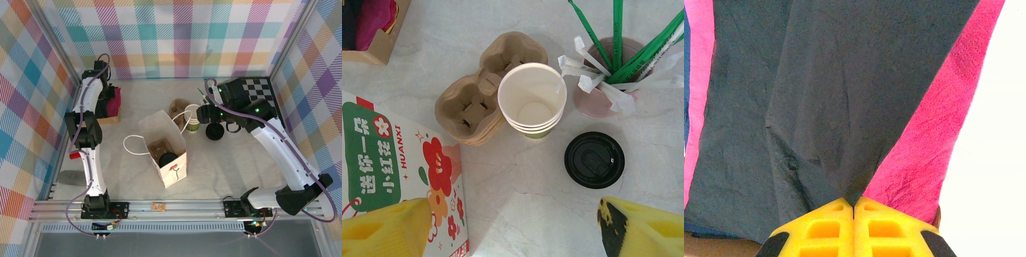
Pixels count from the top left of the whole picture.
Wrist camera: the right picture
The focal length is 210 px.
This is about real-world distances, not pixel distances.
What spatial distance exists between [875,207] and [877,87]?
0.250 ft

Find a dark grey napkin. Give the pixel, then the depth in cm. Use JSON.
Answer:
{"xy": [844, 107], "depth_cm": 13.4}

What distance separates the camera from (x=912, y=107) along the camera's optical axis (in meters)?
0.133

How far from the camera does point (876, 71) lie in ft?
0.428

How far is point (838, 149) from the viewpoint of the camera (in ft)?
0.451

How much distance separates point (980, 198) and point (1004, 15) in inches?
5.97

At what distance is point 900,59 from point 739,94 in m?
0.126

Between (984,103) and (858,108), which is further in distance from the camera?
(984,103)

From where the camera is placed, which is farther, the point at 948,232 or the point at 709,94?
the point at 948,232

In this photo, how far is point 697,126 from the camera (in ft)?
0.548

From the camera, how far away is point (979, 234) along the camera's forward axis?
18.5cm

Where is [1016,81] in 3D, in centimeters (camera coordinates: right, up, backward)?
(13.3, 3.8, -16.8)

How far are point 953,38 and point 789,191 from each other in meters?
0.150

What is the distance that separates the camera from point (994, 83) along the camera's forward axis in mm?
170

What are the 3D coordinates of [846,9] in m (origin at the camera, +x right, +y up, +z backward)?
(-0.003, 0.075, -0.131)

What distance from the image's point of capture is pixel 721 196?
6.72 inches

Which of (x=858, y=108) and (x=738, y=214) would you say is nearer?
(x=858, y=108)

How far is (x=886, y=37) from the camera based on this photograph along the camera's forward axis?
12.9 cm
